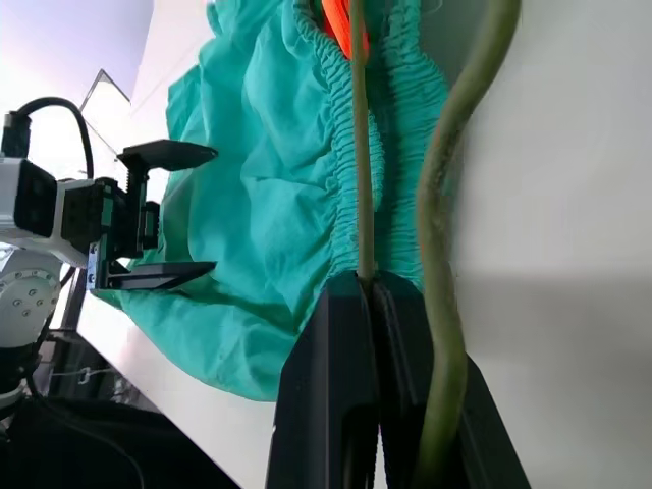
camera proximity the point at (165, 293) vs the point at (216, 327)	The point at (216, 327)
camera proximity the point at (277, 186) vs the point at (405, 41)	The point at (405, 41)
camera proximity the point at (227, 301) vs the point at (286, 242)	The point at (286, 242)
range to the point at (583, 319)	4 inches
the point at (165, 293) distance from the point at (286, 242)	4 inches
